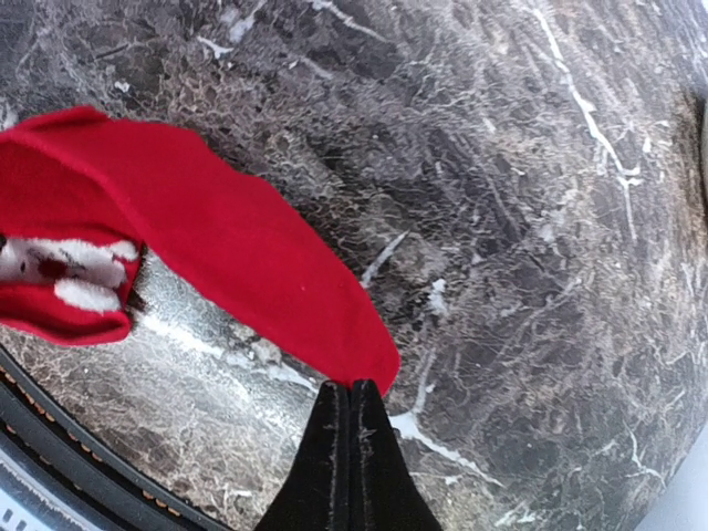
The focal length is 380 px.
what is distance of point (618, 277) to the camera -> approx. 21.6 cm
checking depth order, point (491, 425) or point (84, 407) nearer the camera? -> point (84, 407)
Which has the lower depth value, point (22, 283) or point (127, 462)? -> point (22, 283)
Tell me the distance from the viewpoint to point (347, 85). -> approx. 16.2 cm
